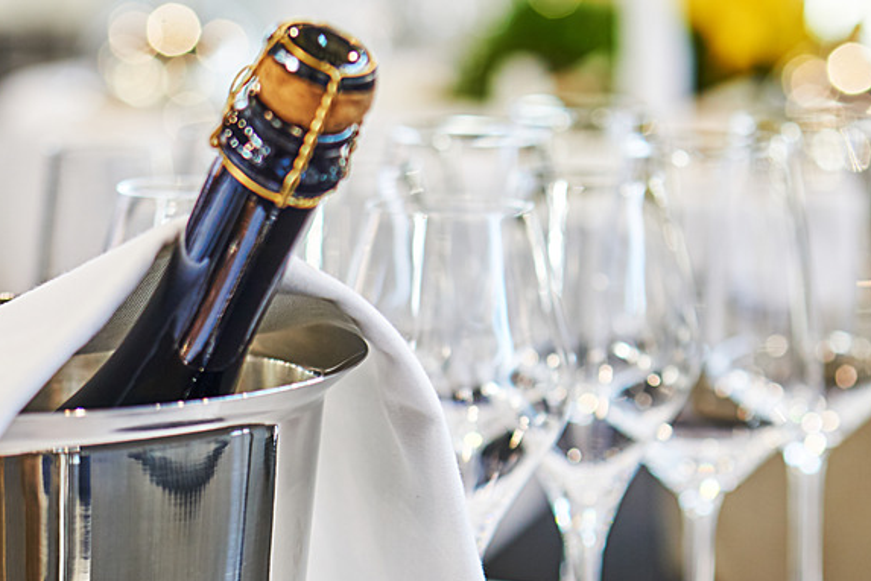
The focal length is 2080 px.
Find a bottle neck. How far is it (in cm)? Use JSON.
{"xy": [278, 152], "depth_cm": 55.6}
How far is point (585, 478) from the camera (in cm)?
79.8
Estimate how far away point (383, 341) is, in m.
0.62
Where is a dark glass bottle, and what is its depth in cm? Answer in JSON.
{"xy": [243, 221], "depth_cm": 57.7}
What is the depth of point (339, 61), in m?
0.55
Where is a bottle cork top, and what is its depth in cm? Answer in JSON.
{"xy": [315, 76], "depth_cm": 54.3}
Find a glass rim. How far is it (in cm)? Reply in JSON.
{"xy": [450, 206], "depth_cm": 72.7}
